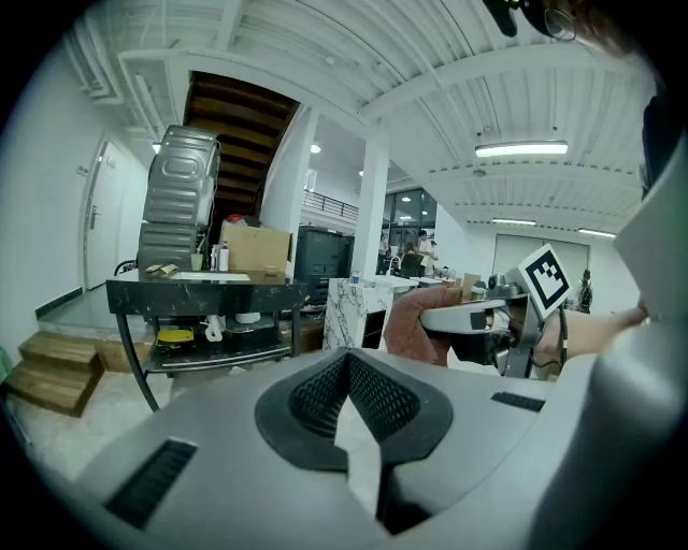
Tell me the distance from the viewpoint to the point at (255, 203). roughly 2.60 m
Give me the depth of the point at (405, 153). roughly 2.31 m
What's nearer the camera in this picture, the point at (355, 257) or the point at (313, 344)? the point at (313, 344)
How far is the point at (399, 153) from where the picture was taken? roughly 2.25 m
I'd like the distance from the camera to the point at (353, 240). roughly 2.36 m
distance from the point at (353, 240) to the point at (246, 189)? roughly 1.95 m
